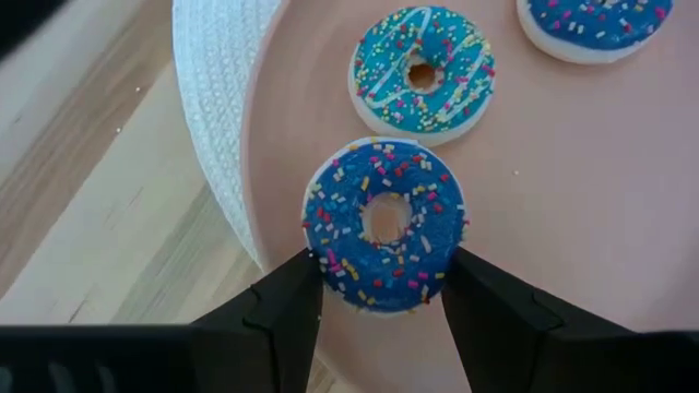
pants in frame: no
dark blue sprinkled donut position in the image: <383, 223>
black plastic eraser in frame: no
teal donut (x, y): <421, 74>
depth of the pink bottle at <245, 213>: not visible
